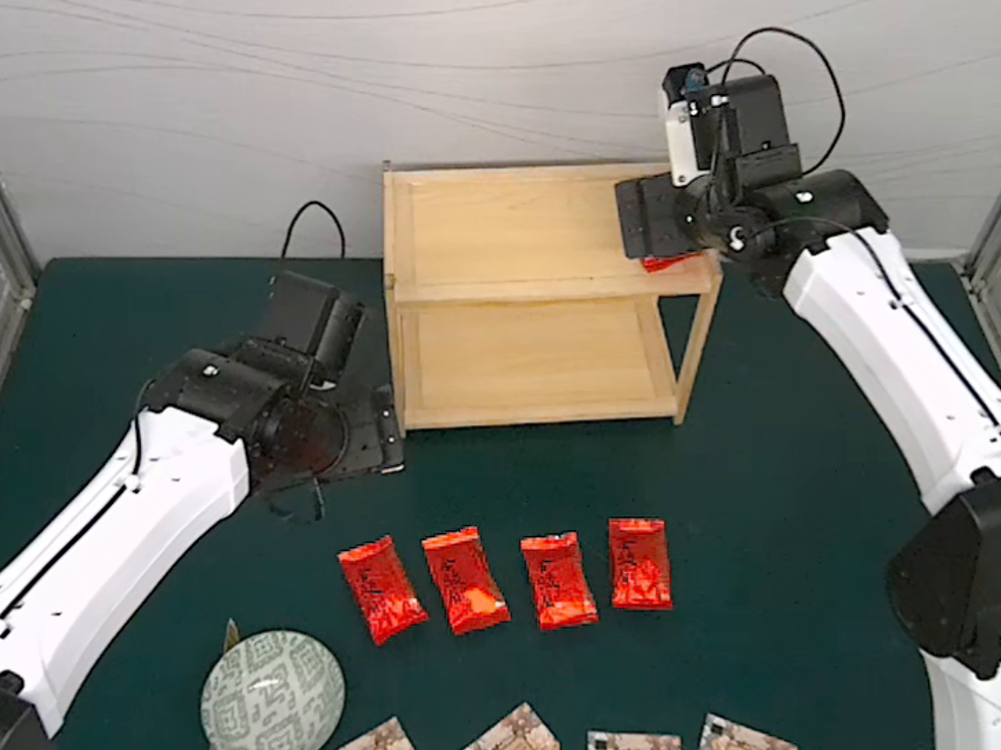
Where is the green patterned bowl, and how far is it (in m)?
(271, 702), 0.883 m
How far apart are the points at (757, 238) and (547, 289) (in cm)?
30.0
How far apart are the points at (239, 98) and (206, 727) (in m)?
0.635
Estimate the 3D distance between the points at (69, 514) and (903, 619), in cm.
48.2
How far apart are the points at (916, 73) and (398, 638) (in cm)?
79.6
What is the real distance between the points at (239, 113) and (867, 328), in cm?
73.0
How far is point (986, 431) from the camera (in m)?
0.561
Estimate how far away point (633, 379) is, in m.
1.106
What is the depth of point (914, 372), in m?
0.586
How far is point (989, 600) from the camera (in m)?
0.556
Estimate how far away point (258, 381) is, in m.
0.595
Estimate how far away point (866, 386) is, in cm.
61.8
